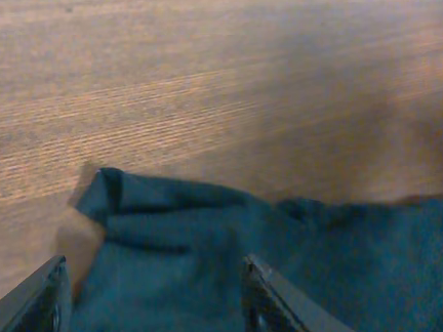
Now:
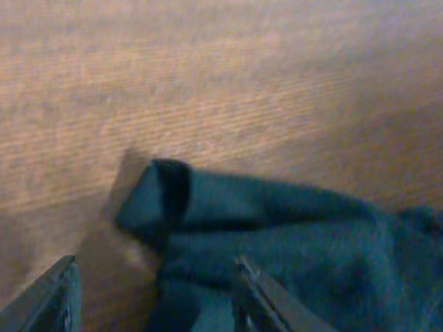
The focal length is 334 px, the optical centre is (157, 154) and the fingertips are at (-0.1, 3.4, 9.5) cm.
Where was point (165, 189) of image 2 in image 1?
[108, 187]
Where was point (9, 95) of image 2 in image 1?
[7, 128]
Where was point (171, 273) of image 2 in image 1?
[112, 240]
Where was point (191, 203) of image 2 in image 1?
[123, 196]
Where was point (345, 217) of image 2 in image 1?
[229, 205]
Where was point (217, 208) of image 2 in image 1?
[142, 199]
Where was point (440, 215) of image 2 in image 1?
[310, 205]
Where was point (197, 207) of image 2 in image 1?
[128, 199]
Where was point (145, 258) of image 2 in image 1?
[95, 231]
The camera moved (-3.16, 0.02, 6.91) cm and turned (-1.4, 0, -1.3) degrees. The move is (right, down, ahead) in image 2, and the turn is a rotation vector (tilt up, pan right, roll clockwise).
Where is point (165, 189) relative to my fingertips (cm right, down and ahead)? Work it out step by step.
Match in image 1: (108, 187)
Lens distortion: small
With the camera's turn undone = (108, 187) rotated by (1.4, 0, 1.3) degrees = (107, 178)
Disparity in x = 107 - 165 = -58 px
Pixels from centre = 107 - 157 = -50 px
Depth = (focal length * move right - pixels from centre * move ahead) / disparity = (334 * (-3.16) - (-50) * 6.91) / (-58) = (-1055.44 - (-345.5)) / (-58) = -709.94 / (-58) = 12.2 cm
Right of the camera = (x - centre x) * depth / focal length = (165 - 157) * 12.2 / 334 = 0.3 cm
Down from the camera = (y - centre y) * depth / focal length = (189 - 154) * 12.2 / 334 = 1.3 cm
Offset = (right, down, depth) - fingertips = (0.3, 1.3, 12.2) - (-0.1, 3.4, 9.5) = (0.4, -2.1, 2.7) cm
Would closing now pinch that exact spot? no
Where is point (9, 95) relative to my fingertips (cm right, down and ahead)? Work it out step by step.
Match in image 1: (7, 128)
Lens distortion: small
With the camera's turn undone = (7, 128) rotated by (1.4, 0, 1.3) degrees = (7, 116)
Disparity in y = 116 - 95 = 21 px
Pixels from centre = 116 - 154 = -38 px
Depth = (focal length * move down - pixels from centre * move ahead) / disparity = (334 * 0.02 - (-38) * 6.91) / 21 = (6.68 - (-262.58)) / 21 = 269.26 / 21 = 12.8 cm
Right of the camera = (x - centre x) * depth / focal length = (9 - 157) * 12.8 / 334 = -5.7 cm
Down from the camera = (y - centre y) * depth / focal length = (95 - 154) * 12.8 / 334 = -2.3 cm
Offset = (right, down, depth) - fingertips = (-5.7, -2.3, 12.8) - (-0.1, 3.4, 9.5) = (-5.6, -5.7, 3.3) cm
Would closing now pinch that exact spot? no
